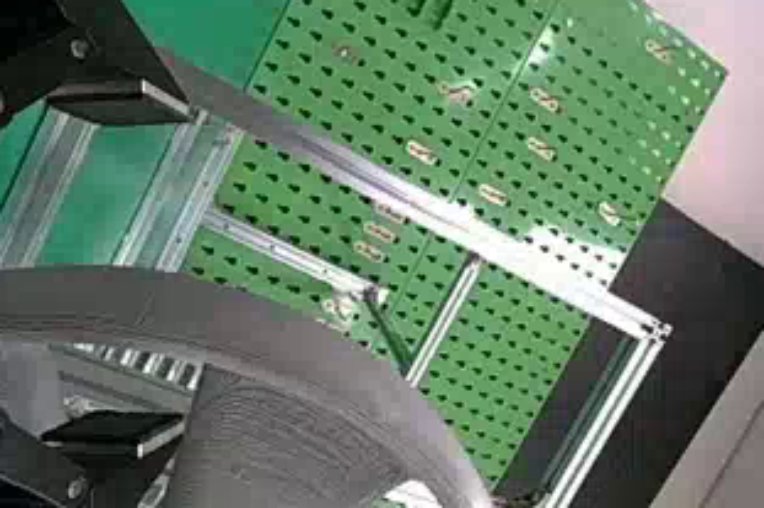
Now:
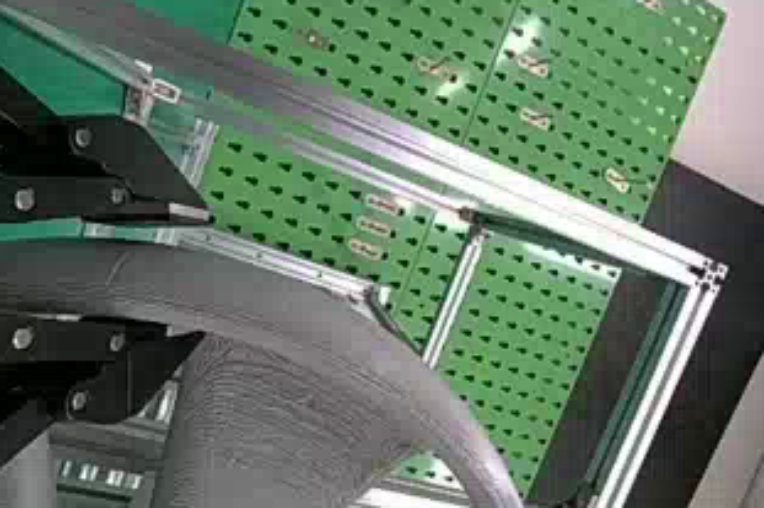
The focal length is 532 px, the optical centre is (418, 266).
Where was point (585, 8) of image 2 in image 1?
[599, 51]
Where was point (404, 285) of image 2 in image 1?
[401, 289]
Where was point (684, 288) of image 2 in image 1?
[635, 340]
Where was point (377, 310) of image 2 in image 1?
[373, 309]
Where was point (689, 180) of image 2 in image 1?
[675, 219]
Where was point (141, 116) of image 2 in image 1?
[195, 125]
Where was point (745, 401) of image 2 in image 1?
[704, 430]
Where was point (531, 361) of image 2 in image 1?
[510, 372]
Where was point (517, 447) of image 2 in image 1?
[487, 449]
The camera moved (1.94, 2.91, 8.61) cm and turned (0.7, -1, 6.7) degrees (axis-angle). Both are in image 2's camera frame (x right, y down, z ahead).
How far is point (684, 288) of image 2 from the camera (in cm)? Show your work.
Same point in image 1: (635, 340)
Lens distortion: small
Corrected for the turn = (635, 340) rotated by (-0.7, 1, -6.7) degrees = (654, 321)
Parallax in y = 321 - 288 = 33 px
Pixels from centre = 321 - 266 = 55 px
Depth = (focal length × move down - pixels from centre × move ahead) / parallax = (532 × 2.91 - 55 × 8.61) / 33 = (1548.12 - 473.55) / 33 = 1074.57 / 33 = 32.6 cm
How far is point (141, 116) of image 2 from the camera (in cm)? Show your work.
Same point in image 1: (195, 125)
Lens distortion: small
Corrected for the turn = (195, 125) rotated by (-0.7, 1, -6.7) degrees = (192, 159)
Parallax in x = 192 - 141 = 51 px
Pixels from centre = 192 - 418 = -226 px
Depth = (focal length × move right - pixels from centre × move ahead) / parallax = (532 × 1.94 - (-226) × 8.61) / 51 = (1032.08 - (-1945.86)) / 51 = 2977.94 / 51 = 58.4 cm
